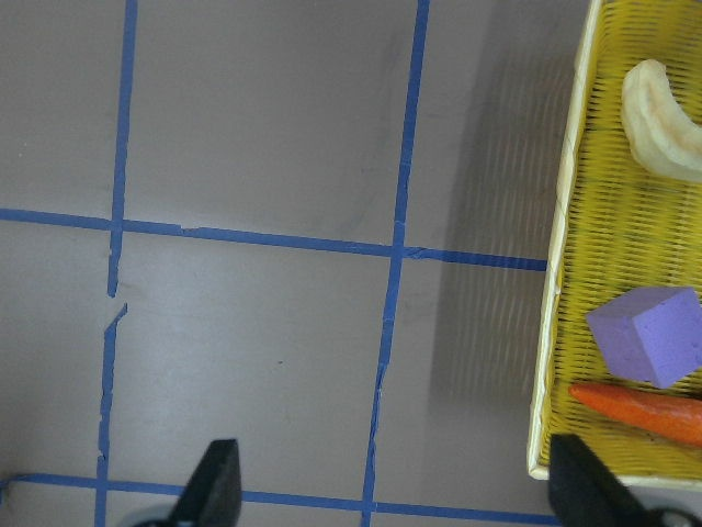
**Question:** how about point <70, 245>, is it farther than 8.5 inches from the camera
A) No
B) Yes
**Answer:** B

**Question:** how about point <104, 135>, is it farther than 7.8 inches from the camera
A) No
B) Yes
**Answer:** B

**Question:** how about point <299, 317>, is it farther than 11 inches from the camera
A) No
B) Yes
**Answer:** B

